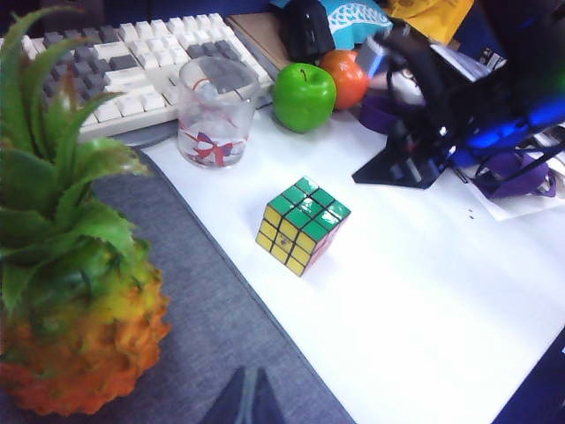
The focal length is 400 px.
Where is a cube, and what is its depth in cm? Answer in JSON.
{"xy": [303, 218], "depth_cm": 33.9}
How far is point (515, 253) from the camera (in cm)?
46.9
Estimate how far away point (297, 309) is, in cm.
35.1
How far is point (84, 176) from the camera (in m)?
0.156
